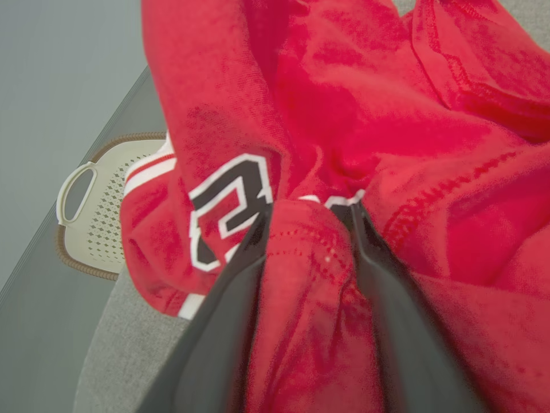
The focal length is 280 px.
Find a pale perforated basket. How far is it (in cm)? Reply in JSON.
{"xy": [88, 231], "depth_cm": 49.7}
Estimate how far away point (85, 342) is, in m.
0.48
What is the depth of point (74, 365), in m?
0.47
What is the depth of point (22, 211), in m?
0.51
